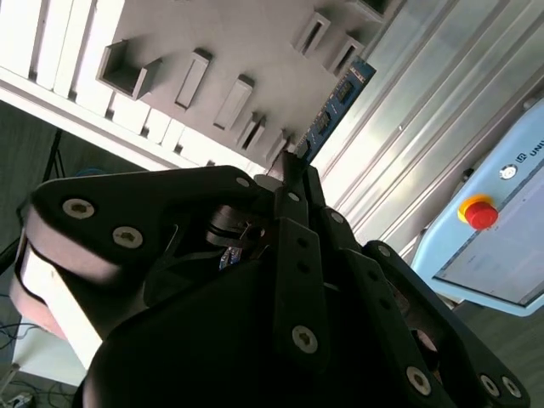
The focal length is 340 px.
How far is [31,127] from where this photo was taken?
124.5 centimetres

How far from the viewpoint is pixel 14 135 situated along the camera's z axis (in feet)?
4.155

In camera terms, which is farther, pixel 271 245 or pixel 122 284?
pixel 271 245

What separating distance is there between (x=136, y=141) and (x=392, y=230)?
0.329m

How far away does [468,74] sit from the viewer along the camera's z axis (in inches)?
12.94

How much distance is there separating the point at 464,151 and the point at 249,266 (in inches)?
14.46

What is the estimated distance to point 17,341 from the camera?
168.0cm

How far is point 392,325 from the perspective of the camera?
7.9 centimetres

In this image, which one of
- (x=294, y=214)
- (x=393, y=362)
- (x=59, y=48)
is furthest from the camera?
(x=59, y=48)

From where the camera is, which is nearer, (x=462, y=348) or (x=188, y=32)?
(x=462, y=348)

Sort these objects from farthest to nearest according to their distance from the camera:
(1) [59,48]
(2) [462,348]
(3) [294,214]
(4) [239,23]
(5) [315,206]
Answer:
(1) [59,48] > (4) [239,23] > (5) [315,206] > (3) [294,214] > (2) [462,348]

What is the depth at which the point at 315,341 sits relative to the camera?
0.224ft

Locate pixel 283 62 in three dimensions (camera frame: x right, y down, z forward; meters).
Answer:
(0.012, -0.133, 0.321)

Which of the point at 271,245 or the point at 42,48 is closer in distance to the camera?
the point at 271,245

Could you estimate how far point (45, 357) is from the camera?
5.732 feet

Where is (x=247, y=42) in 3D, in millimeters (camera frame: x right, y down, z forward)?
(-22, -148, 312)

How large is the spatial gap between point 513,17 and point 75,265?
39.3cm

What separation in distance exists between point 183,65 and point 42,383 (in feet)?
7.933

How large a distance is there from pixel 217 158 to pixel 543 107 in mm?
324

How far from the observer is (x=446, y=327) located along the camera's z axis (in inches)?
3.88

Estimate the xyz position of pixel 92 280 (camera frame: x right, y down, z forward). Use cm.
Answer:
(-3.8, 1.7, 7.1)

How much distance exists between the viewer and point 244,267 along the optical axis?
0.087 metres
